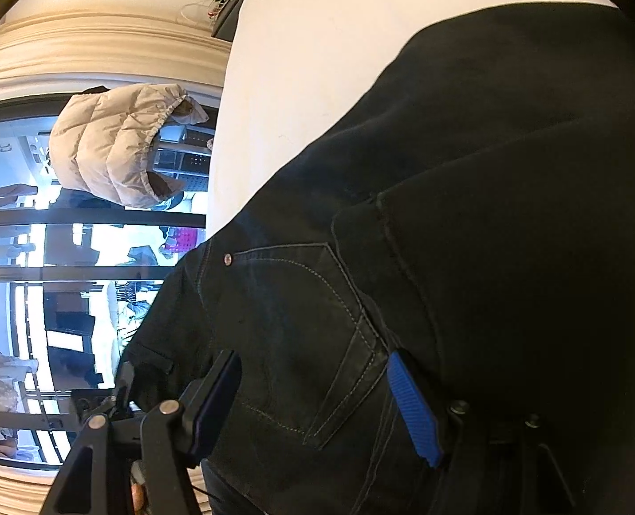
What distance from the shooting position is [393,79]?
0.412 ft

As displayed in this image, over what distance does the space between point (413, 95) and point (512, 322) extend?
11.1 centimetres

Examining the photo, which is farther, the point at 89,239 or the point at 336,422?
the point at 89,239

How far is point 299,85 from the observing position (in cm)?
20.0

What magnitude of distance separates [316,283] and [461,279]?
94 millimetres

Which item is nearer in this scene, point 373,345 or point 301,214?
point 373,345

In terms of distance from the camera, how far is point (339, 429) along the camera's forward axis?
0.142m

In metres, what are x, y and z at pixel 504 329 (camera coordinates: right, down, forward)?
(0.065, 0.023, 0.076)

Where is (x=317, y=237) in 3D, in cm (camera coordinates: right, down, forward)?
(0.0, -1.2, 16.9)

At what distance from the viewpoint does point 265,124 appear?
0.246 metres

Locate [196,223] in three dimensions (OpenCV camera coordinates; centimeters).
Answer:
(-52.8, -15.9, 111.1)

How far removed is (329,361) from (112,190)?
1039mm

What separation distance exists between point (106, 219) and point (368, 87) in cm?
133.3

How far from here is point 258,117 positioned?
0.857 ft

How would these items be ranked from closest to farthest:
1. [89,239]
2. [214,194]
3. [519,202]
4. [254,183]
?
[519,202]
[254,183]
[214,194]
[89,239]

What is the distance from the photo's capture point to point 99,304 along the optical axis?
1.690m

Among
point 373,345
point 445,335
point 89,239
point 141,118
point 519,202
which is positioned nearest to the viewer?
point 519,202

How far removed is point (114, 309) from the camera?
1.764 meters

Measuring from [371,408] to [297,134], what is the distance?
197 millimetres

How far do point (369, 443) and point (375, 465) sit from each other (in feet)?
0.046

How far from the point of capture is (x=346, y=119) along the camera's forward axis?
15.2 centimetres

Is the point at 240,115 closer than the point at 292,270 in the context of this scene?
No

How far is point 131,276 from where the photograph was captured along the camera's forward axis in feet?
4.295
